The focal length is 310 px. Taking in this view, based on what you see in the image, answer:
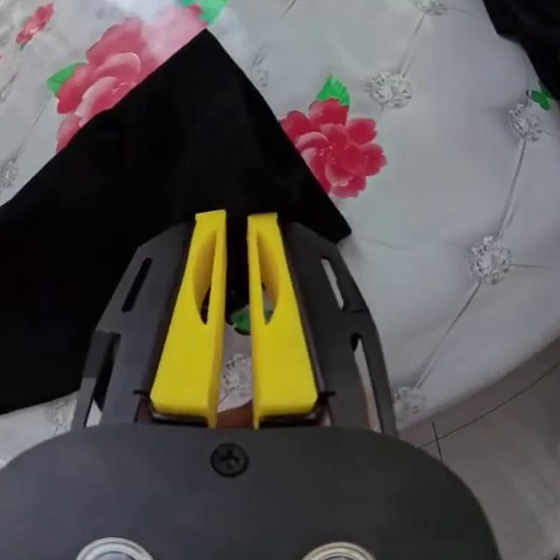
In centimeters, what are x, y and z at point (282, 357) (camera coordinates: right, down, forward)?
(0.1, 1.8, 7.3)

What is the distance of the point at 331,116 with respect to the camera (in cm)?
20.7

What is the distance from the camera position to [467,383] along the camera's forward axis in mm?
210

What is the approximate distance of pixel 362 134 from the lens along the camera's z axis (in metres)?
0.204

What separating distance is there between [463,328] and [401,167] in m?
0.121

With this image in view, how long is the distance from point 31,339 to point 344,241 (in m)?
0.302

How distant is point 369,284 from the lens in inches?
8.23

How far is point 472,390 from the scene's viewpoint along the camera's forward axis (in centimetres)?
21.2

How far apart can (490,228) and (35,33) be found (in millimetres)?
579

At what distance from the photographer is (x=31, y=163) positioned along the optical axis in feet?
0.799

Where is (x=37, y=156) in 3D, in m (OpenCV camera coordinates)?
(-0.258, -0.126, 0.242)

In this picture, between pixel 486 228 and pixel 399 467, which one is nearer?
pixel 399 467

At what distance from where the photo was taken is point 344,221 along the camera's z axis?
20.5cm

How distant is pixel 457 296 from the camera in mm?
202

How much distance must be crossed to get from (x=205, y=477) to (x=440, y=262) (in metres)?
0.201

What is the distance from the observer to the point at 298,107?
0.687ft

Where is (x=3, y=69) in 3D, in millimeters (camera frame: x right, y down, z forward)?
(-394, -294, 251)

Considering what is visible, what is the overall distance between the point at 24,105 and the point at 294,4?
13.23 inches

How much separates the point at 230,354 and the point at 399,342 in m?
0.117

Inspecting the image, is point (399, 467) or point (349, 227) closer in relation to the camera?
point (399, 467)
